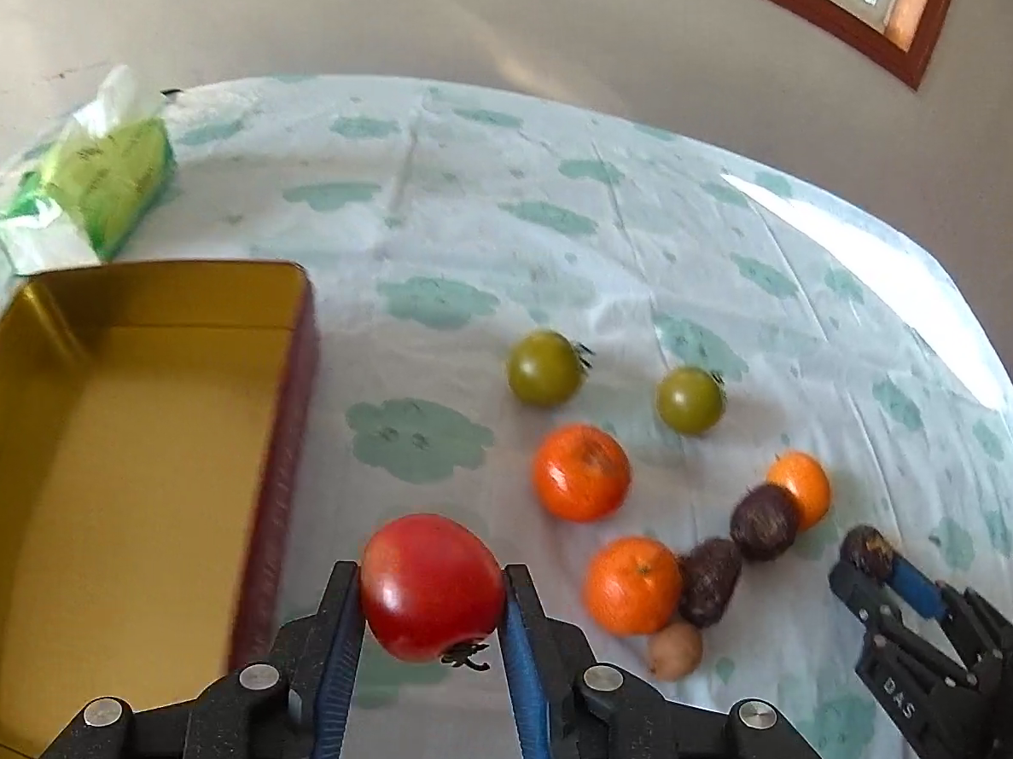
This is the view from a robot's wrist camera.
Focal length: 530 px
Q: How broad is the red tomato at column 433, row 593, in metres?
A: approximately 0.030 m
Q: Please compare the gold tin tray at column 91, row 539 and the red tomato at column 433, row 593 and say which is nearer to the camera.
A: the red tomato
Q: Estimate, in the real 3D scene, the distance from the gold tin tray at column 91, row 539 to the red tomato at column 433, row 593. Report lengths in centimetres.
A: approximately 18.2 cm
